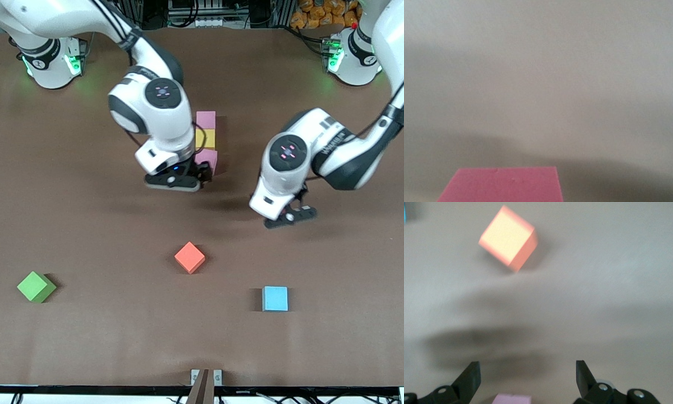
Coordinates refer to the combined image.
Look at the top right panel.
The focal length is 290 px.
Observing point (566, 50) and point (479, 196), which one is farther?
point (566, 50)

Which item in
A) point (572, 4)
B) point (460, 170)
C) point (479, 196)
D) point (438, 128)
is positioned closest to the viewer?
point (479, 196)

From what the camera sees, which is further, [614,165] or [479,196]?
[614,165]

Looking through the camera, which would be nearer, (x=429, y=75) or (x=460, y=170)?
(x=460, y=170)

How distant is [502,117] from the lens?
10.08 inches

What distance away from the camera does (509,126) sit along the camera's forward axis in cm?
25.7

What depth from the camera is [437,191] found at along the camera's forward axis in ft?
0.891

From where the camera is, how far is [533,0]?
0.240 meters

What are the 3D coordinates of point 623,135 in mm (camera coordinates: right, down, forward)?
(72, 29, 249)

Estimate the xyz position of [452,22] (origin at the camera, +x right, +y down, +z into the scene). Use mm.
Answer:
(-74, -67, 248)

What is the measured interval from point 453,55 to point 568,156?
0.135 meters

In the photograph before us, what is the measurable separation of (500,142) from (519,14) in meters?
0.112

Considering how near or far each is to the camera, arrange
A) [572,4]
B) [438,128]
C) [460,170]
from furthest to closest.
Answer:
[438,128]
[572,4]
[460,170]

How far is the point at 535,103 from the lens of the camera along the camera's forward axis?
25.2cm

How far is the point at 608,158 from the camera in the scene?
253 mm

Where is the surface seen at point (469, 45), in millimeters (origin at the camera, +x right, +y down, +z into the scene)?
(-60, -48, 249)

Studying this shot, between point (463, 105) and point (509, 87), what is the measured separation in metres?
0.045

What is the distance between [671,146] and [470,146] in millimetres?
175

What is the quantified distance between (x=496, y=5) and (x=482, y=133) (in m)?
0.110

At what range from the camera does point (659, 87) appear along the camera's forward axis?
0.242 meters

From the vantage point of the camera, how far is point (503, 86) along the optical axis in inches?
9.92

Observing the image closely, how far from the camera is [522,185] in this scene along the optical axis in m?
0.145

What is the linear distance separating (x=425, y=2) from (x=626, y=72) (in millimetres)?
179
